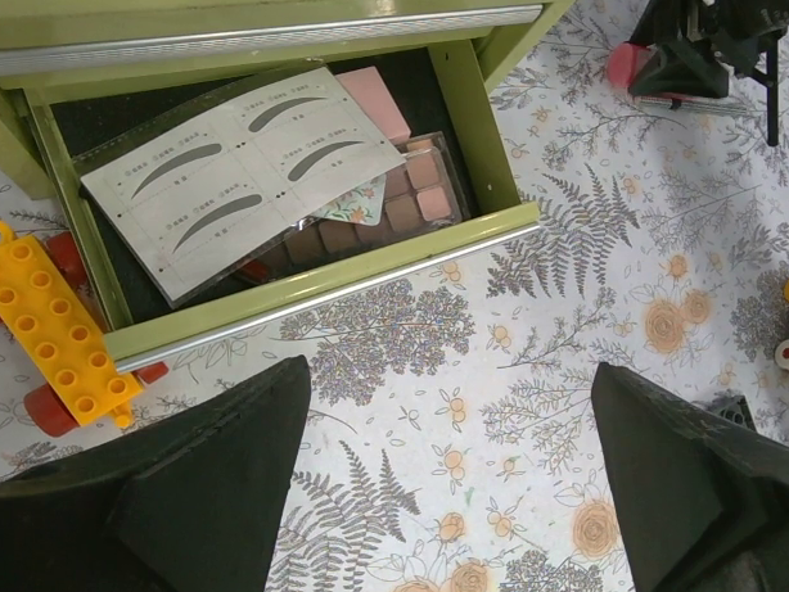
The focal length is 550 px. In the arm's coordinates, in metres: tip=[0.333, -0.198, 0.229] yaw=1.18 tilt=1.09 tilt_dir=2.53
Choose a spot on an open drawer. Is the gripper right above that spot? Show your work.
Open drawer: pixel (323, 285)
Where the gripper would land: (318, 394)
Gap right in the image ≈ -0.012 m
Gap up in the image ≈ 0.055 m
Image right, in the arm's axes = (cos(yaw), sin(yaw)) = (cos(1.18), sin(1.18)) = (0.381, 0.925)
Image up, in the arm's axes = (-sin(yaw), cos(yaw)) = (-0.925, 0.381)
Move = gap right × image right + gap up × image up = -0.012 × (0.381, 0.925) + 0.055 × (-0.925, 0.381) = (-0.055, 0.010) m
Target = tip + move = (0.333, -0.198) + (-0.055, 0.010) = (0.278, -0.188) m
Length of the move = √((-0.055)² + 0.010²) = 0.056 m
Lined up (within 0.02 m)? 0.056 ≥ 0.02, so no
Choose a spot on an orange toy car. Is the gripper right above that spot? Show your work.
Orange toy car: pixel (40, 322)
Where the gripper would land: (318, 394)
Gap right in the image ≈ -0.141 m
Gap up in the image ≈ 0.033 m
Image right, in the arm's axes = (cos(yaw), sin(yaw)) = (cos(1.18), sin(1.18)) = (0.381, 0.925)
Image up, in the arm's axes = (-sin(yaw), cos(yaw)) = (-0.925, 0.381)
Move = gap right × image right + gap up × image up = -0.141 × (0.381, 0.925) + 0.033 × (-0.925, 0.381) = (-0.084, -0.118) m
Target = tip + move = (0.333, -0.198) + (-0.084, -0.118) = (0.249, -0.316) m
Length of the move = √((-0.084)² + (-0.118)²) = 0.145 m
Lined up (within 0.02 m)? 0.145 ≥ 0.02, so no
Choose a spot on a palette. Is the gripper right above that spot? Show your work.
Palette: pixel (406, 200)
Where the gripper would land: (318, 394)
Gap right in the image ≈ 0.041 m
Gap up in the image ≈ 0.118 m
Image right, in the arm's axes = (cos(yaw), sin(yaw)) = (cos(1.18), sin(1.18)) = (0.381, 0.925)
Image up, in the arm's axes = (-sin(yaw), cos(yaw)) = (-0.925, 0.381)
Move = gap right × image right + gap up × image up = 0.041 × (0.381, 0.925) + 0.118 × (-0.925, 0.381) = (-0.094, 0.083) m
Target = tip + move = (0.333, -0.198) + (-0.094, 0.083) = (0.239, -0.115) m
Length of the move = √((-0.094)² + 0.083²) = 0.125 m
Lined up (within 0.02 m)? 0.125 ≥ 0.02, so no
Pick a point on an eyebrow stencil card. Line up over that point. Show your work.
Eyebrow stencil card: pixel (238, 168)
Where the gripper would land: (318, 394)
Gap right in the image ≈ -0.056 m
Gap up in the image ≈ 0.118 m
Image right, in the arm's axes = (cos(yaw), sin(yaw)) = (cos(1.18), sin(1.18)) = (0.381, 0.925)
Image up, in the arm's axes = (-sin(yaw), cos(yaw)) = (-0.925, 0.381)
Move = gap right × image right + gap up × image up = -0.056 × (0.381, 0.925) + 0.118 × (-0.925, 0.381) = (-0.130, -0.007) m
Target = tip + move = (0.333, -0.198) + (-0.130, -0.007) = (0.203, -0.205) m
Length of the move = √((-0.130)² + (-0.007)²) = 0.130 m
Lined up to begin with (within 0.02 m)? 0.130 ≥ 0.02, so no
